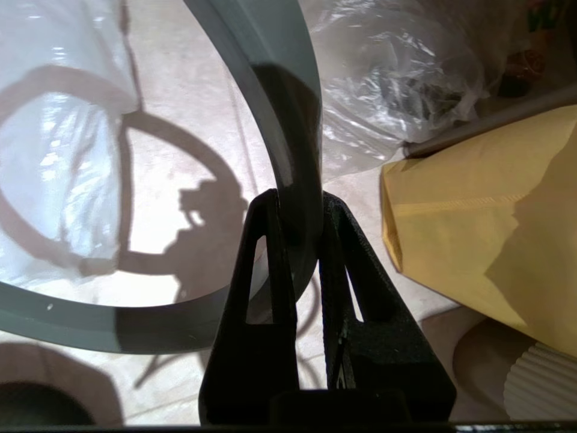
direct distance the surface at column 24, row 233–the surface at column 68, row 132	101 millimetres.
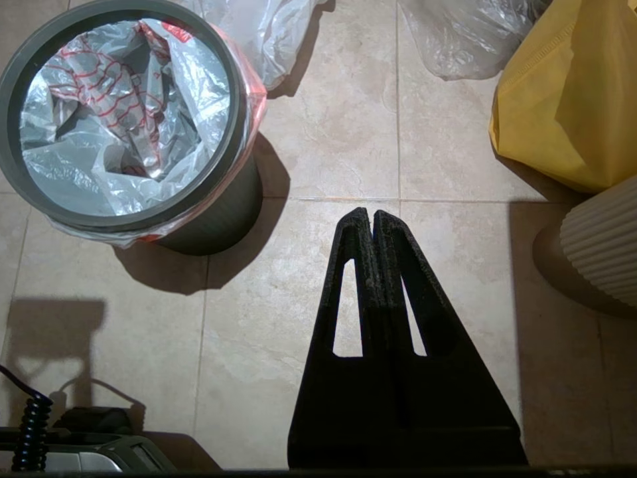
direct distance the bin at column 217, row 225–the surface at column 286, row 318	186 millimetres.
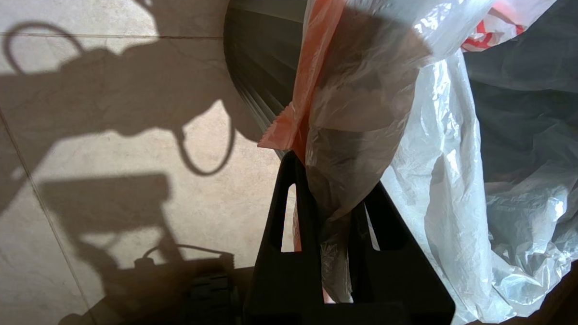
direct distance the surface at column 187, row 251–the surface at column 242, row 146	199 millimetres.
